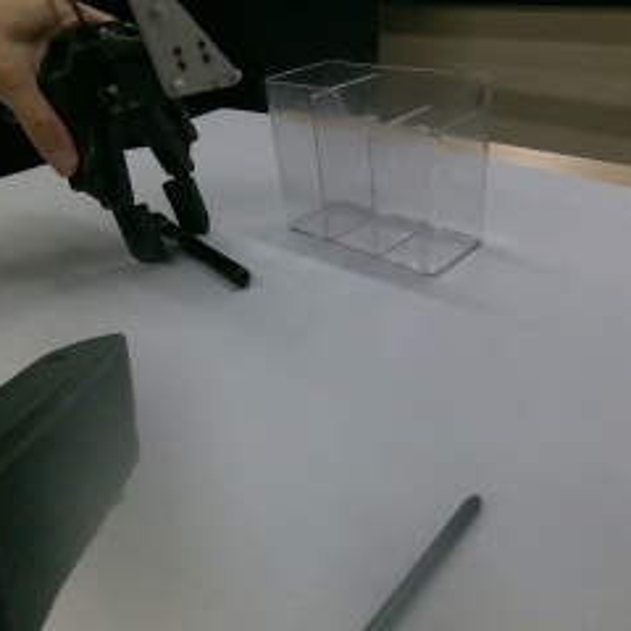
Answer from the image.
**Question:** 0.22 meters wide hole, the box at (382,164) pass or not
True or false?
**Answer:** True

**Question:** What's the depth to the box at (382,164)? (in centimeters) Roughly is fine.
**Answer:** It's roughly 31 centimeters from the lens.

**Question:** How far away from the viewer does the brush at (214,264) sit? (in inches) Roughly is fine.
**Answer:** Estimated at 14 inches.

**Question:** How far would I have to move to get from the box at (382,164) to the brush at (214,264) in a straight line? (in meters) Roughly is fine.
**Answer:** Looks like 0.12 meters.

